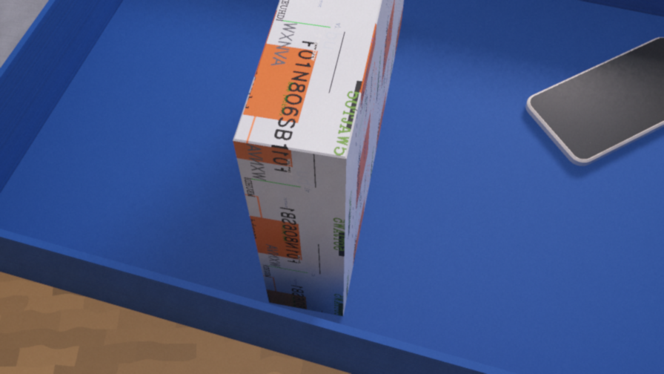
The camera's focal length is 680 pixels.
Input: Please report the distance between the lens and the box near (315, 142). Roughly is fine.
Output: ~0.31 metres
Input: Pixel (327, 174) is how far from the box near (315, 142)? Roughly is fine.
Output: ~0.02 metres
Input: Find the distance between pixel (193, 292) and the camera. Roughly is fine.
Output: ~0.41 metres
